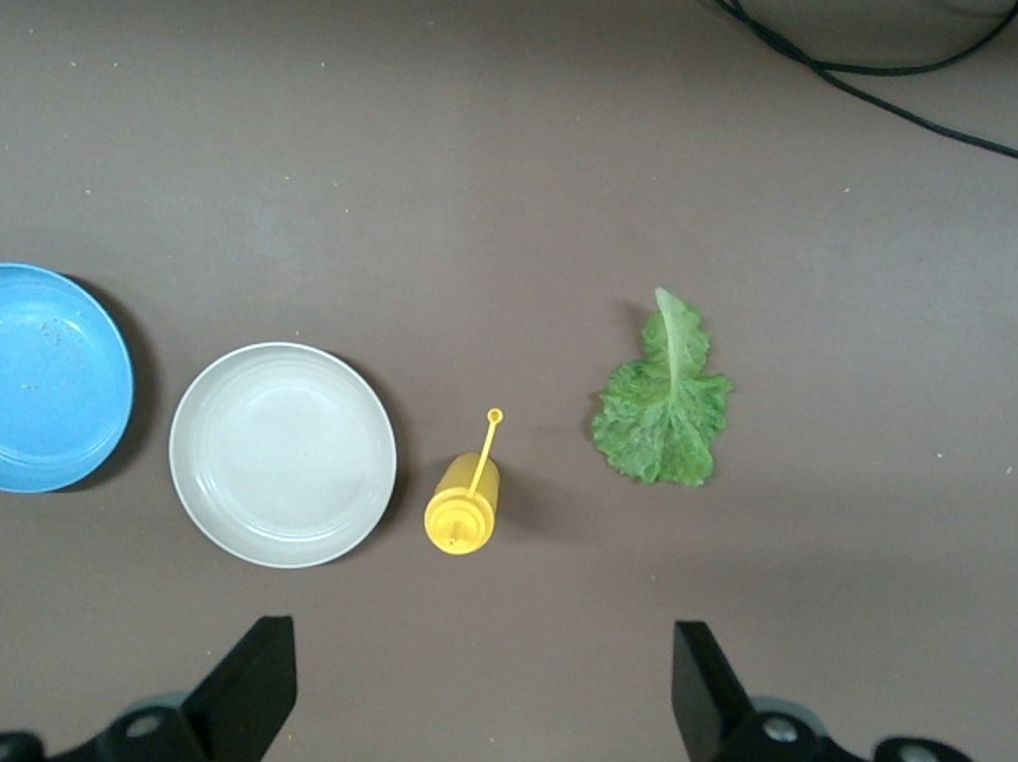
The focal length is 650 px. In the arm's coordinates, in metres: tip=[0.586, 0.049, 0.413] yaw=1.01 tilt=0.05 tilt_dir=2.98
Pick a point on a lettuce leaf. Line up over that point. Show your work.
Lettuce leaf: pixel (659, 418)
Going straight down, the gripper lands at: (524, 433)
Gap right in the image ≈ 0.116 m
Gap up in the image ≈ 0.014 m
Image right, in the arm's axes = (cos(yaw), sin(yaw)) = (cos(1.01), sin(1.01)) = (0.532, 0.847)
Image up, in the arm's axes = (-sin(yaw), cos(yaw)) = (-0.847, 0.532)
Move = gap right × image right + gap up × image up = 0.116 × (0.532, 0.847) + 0.014 × (-0.847, 0.532) = (0.050, 0.106) m
Goal = tip + move = (0.586, 0.049) + (0.050, 0.106) = (0.636, 0.155) m
Length of the move = √(0.050² + 0.106²) = 0.117 m
Already lined up (within 0.02 m)? 0.117 ≥ 0.02, so no
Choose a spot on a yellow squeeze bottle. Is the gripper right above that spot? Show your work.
Yellow squeeze bottle: pixel (458, 515)
Going straight down, the gripper lands at: (524, 433)
Gap right in the image ≈ -0.041 m
Gap up in the image ≈ -0.035 m
Image right, in the arm's axes = (cos(yaw), sin(yaw)) = (cos(1.01), sin(1.01)) = (0.532, 0.847)
Image up, in the arm's axes = (-sin(yaw), cos(yaw)) = (-0.847, 0.532)
Move = gap right × image right + gap up × image up = -0.041 × (0.532, 0.847) + (-0.035) × (-0.847, 0.532) = (0.008, -0.053) m
Goal = tip + move = (0.586, 0.049) + (0.008, -0.053) = (0.594, -0.004) m
Length of the move = √(0.008² + (-0.053)²) = 0.054 m
Lined up (within 0.02 m)? 0.054 ≥ 0.02, so no
